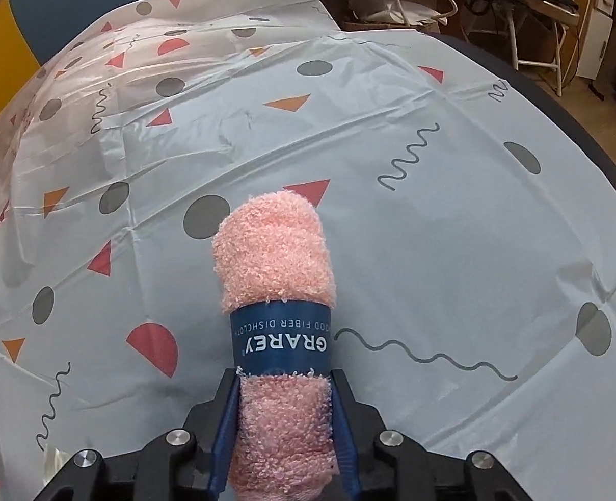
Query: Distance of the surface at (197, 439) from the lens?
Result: The camera sees the surface at (197, 439) at a depth of 69 mm.
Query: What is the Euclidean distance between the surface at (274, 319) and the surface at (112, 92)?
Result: Going straight from the surface at (274, 319) to the surface at (112, 92) covers 305 mm.
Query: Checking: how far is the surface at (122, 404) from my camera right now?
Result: The estimated depth of the surface at (122, 404) from the camera is 133 mm.
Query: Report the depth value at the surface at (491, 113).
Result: In camera coordinates, the surface at (491, 113) has a depth of 200 mm.
